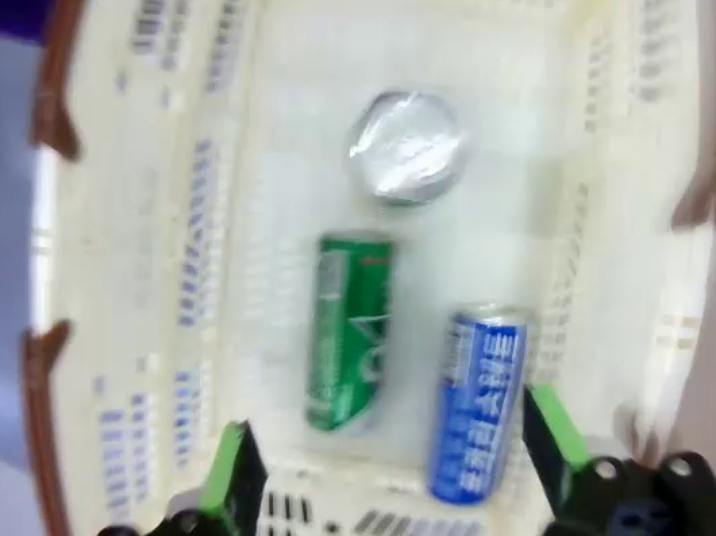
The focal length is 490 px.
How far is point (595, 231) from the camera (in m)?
0.245
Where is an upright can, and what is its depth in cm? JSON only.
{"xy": [408, 149], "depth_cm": 20.4}
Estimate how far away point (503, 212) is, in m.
0.328
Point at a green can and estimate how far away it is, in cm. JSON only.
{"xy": [347, 331], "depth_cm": 30.0}
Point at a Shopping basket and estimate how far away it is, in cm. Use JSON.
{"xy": [143, 273], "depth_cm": 24.3}
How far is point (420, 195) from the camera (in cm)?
20.8
